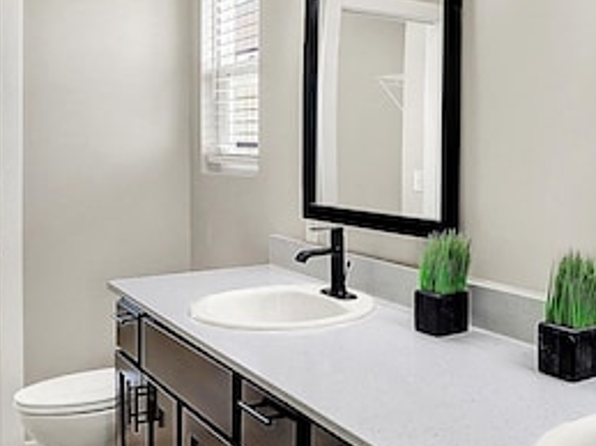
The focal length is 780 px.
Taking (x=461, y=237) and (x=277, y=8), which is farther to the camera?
(x=277, y=8)

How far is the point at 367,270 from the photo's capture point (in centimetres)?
233

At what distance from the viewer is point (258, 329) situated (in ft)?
6.34

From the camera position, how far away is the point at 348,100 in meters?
2.42

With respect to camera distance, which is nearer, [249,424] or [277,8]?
[249,424]

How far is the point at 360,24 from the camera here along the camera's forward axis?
7.68 feet

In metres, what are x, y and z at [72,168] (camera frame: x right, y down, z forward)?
(-0.96, -0.25, 3.51)

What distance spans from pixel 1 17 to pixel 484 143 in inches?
90.9

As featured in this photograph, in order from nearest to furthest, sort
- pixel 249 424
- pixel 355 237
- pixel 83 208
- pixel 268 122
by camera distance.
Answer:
pixel 249 424
pixel 355 237
pixel 268 122
pixel 83 208

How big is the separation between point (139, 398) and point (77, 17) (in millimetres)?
1813

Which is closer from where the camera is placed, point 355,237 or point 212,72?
point 355,237

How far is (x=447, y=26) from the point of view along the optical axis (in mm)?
1953

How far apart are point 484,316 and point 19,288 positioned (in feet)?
7.36

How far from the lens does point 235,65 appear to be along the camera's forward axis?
3300mm

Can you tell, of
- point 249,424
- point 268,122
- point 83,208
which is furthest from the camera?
point 83,208

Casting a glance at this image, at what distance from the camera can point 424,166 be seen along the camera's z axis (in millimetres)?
2080

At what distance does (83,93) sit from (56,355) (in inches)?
44.5

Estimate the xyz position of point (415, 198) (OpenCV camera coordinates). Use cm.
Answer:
(32, -7, 213)

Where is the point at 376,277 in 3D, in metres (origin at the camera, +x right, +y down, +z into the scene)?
(0.23, 0.15, 2.29)

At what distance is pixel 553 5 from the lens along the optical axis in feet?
5.41

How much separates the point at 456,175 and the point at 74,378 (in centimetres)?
189

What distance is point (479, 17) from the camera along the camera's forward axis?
1.87 meters

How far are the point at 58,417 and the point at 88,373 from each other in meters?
0.45
